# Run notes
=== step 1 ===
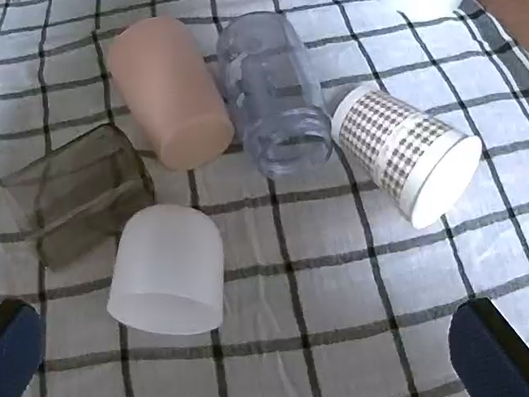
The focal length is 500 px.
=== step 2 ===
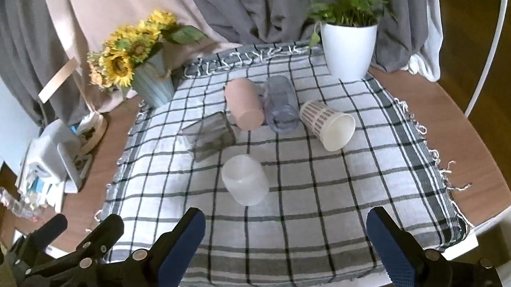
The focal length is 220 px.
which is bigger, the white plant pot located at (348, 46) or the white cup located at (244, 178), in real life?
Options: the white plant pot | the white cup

the white plant pot

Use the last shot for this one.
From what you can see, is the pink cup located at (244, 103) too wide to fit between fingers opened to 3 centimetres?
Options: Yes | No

Yes

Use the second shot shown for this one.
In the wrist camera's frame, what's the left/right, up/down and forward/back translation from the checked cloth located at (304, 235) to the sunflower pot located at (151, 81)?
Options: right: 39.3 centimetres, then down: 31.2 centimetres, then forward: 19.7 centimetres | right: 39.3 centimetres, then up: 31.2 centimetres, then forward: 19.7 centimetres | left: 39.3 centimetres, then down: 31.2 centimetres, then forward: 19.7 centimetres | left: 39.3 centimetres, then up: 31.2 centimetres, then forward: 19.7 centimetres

left: 39.3 centimetres, then up: 31.2 centimetres, then forward: 19.7 centimetres

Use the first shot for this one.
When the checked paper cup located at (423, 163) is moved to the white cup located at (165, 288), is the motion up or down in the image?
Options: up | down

down

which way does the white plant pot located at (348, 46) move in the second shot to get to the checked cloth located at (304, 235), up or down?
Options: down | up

down

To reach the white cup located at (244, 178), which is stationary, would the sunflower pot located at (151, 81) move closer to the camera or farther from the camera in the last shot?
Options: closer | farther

closer

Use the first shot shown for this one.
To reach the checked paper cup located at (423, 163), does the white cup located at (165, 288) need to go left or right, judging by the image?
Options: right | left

right

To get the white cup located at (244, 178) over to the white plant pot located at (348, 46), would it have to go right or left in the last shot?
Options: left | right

right

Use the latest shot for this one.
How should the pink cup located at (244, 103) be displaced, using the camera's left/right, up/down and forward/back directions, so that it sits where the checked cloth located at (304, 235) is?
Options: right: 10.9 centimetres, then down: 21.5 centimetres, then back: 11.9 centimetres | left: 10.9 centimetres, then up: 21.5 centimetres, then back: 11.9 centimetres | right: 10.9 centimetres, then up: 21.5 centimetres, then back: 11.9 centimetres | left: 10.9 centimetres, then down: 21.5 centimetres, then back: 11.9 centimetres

right: 10.9 centimetres, then down: 21.5 centimetres, then back: 11.9 centimetres

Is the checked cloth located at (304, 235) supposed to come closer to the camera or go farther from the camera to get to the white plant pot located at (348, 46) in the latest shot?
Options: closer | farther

farther

